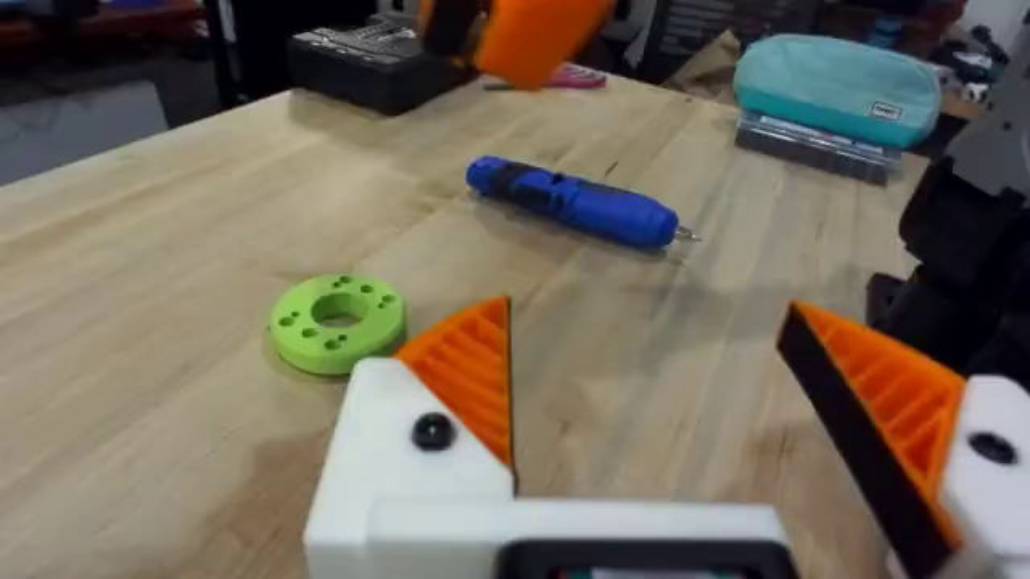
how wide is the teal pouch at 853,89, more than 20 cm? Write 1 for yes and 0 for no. 0
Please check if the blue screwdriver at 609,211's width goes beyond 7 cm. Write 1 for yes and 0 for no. 0
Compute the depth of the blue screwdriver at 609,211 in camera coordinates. 52.0 cm
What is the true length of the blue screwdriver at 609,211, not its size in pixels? 23.3 cm
